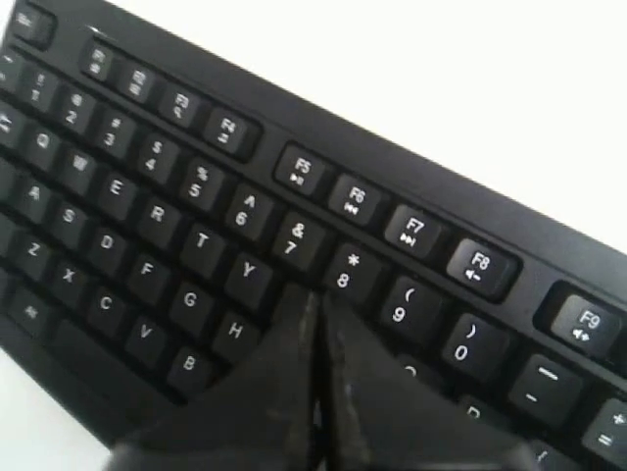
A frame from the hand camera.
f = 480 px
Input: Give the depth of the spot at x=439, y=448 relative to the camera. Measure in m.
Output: 0.053
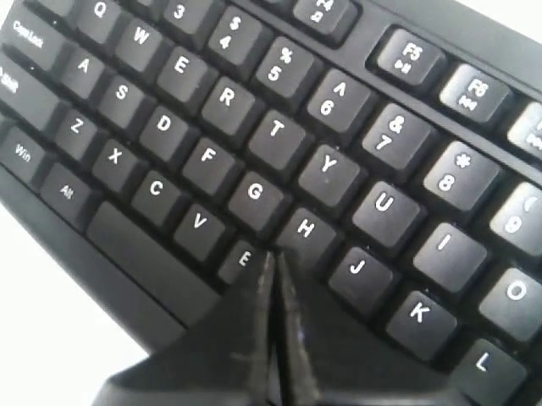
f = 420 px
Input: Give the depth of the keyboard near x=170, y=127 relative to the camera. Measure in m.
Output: 0.137
